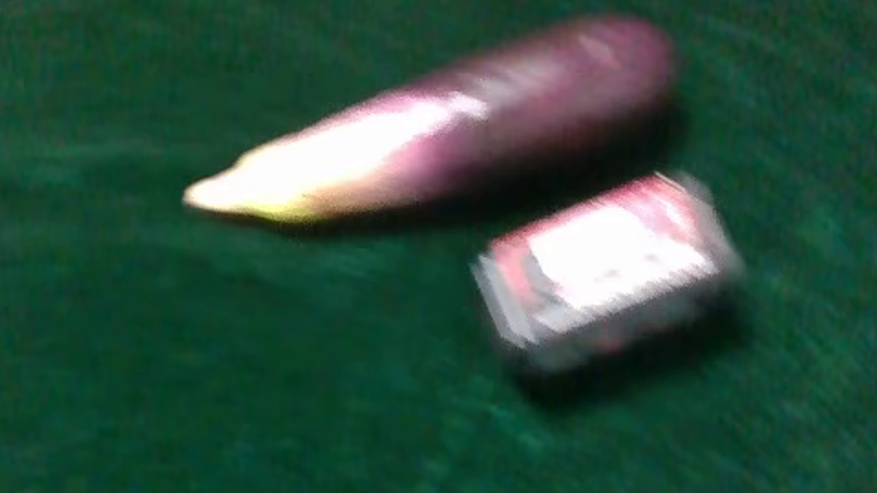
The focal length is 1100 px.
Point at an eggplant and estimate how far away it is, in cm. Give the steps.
Pixel: (543, 97)
Edge pixels: (220, 213), (675, 52)
Apparent size = sqrt((675 - 220)^2 + (213 - 52)^2) = 483 px
Actual size ≈ 17.2 cm
Depth = focal length * actual size / apparent size = 1100 * 17.2 / 483 = 39.2 cm
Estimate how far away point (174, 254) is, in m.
0.41
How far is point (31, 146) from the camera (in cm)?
41.7
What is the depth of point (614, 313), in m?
0.36
